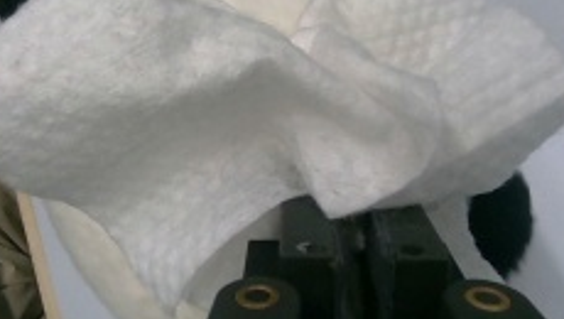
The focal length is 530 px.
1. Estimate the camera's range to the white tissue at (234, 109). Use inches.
Depth: 3.5 in.
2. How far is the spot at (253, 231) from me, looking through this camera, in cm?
Close to 9.8 cm.
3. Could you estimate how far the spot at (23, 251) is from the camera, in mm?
The spot at (23, 251) sits about 365 mm away.
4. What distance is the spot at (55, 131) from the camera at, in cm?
Roughly 8.2 cm from the viewpoint.
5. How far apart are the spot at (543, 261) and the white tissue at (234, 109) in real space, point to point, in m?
The distance is about 0.154 m.
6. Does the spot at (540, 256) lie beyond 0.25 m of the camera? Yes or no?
no
